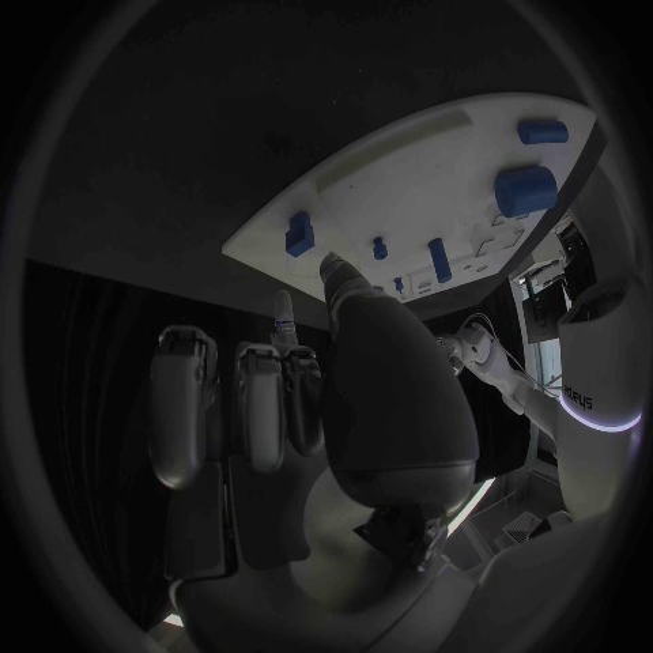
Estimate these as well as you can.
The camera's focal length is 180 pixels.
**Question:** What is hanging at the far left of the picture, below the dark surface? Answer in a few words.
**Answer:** A dark curtain

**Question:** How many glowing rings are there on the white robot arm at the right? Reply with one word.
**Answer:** One

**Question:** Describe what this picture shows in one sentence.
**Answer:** A dim fisheye view from a robot's wrist shows its dark, jointed fingers near a pale board with several blue pieces on it, with a white robot arm on the right.

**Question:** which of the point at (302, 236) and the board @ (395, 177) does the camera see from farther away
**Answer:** The point at (302, 236) sits farther back.

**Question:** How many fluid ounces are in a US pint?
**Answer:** There are 16 US fluid ounces in a US pint.

